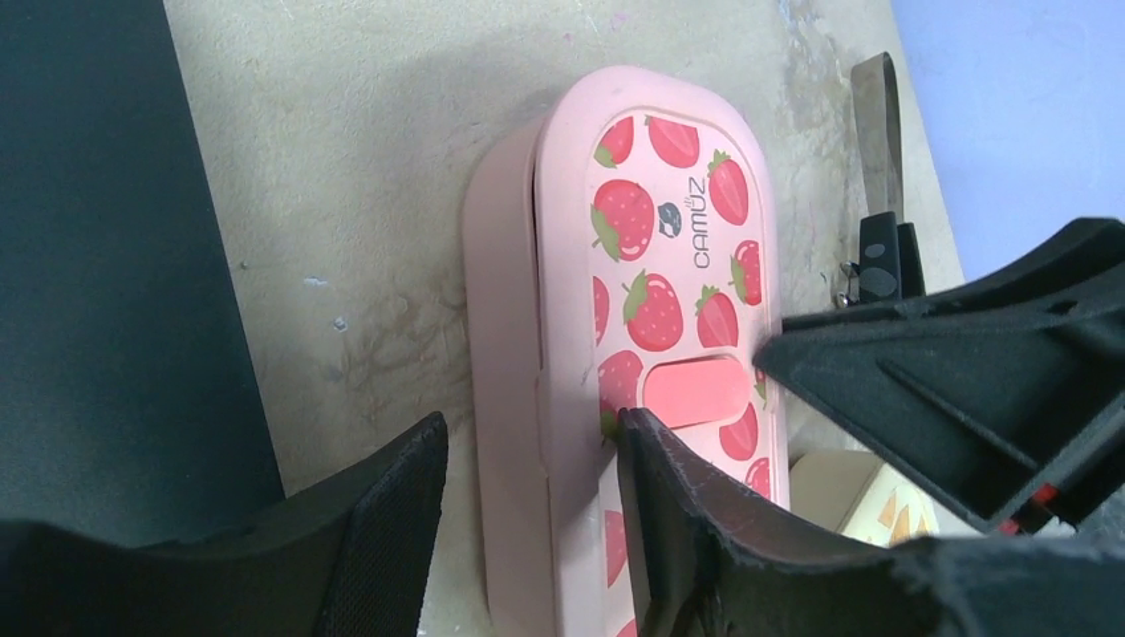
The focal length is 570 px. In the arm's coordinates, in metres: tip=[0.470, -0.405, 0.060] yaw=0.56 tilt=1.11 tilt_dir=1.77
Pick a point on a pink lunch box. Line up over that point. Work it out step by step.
Pink lunch box: at (622, 235)
Going straight down, the gripper lands at: (540, 417)
Error right in the image ≈ 0.016 m
Error up in the image ≈ 0.048 m
Image right, in the arm's axes = (cos(yaw), sin(yaw)) = (cos(0.56), sin(0.56)) = (0.847, 0.531)
Image up, in the arm's axes = (-sin(yaw), cos(yaw)) = (-0.531, 0.847)
Move = error right × image right + error up × image up = 0.016 × (0.847, 0.531) + 0.048 × (-0.531, 0.847) = (-0.012, 0.049) m
Goal = tip + move = (0.470, -0.405) + (-0.012, 0.049) = (0.458, -0.356) m
Distance to move = √((-0.012)² + 0.049²) = 0.050 m
Lined up already (within 0.02 m)? 0.050 ≥ 0.02, so no
